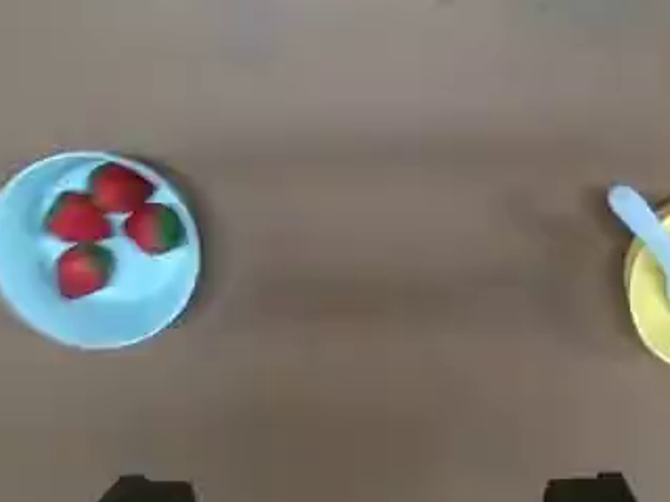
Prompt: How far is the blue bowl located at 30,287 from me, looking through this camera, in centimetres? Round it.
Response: about 51 cm

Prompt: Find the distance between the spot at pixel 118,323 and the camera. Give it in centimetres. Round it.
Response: about 52 cm

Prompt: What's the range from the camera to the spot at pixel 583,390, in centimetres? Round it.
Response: about 56 cm

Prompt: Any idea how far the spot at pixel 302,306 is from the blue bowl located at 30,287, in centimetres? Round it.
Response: about 17 cm

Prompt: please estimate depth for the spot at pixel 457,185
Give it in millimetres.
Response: about 517 mm

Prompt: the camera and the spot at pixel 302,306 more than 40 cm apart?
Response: yes

